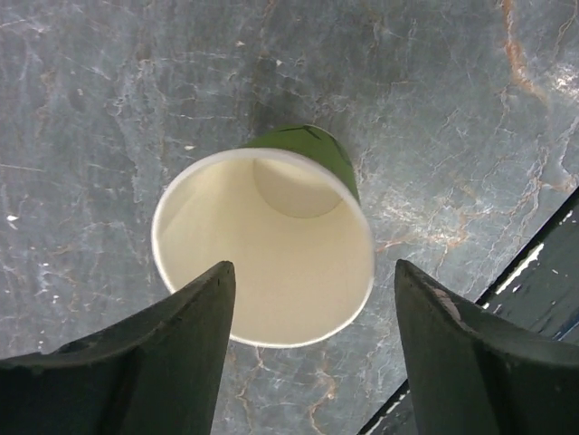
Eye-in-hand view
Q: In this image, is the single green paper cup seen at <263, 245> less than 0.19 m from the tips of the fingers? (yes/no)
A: Yes.
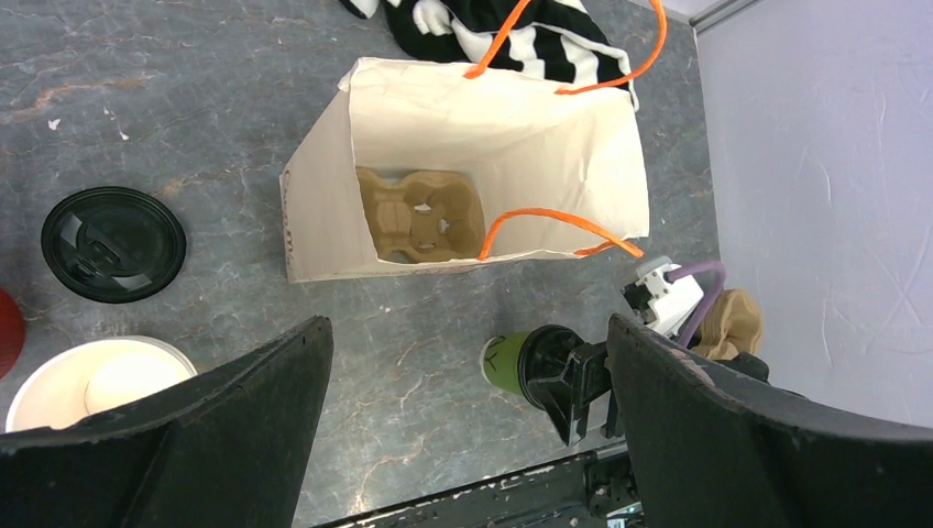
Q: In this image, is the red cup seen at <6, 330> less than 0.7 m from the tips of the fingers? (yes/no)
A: Yes.
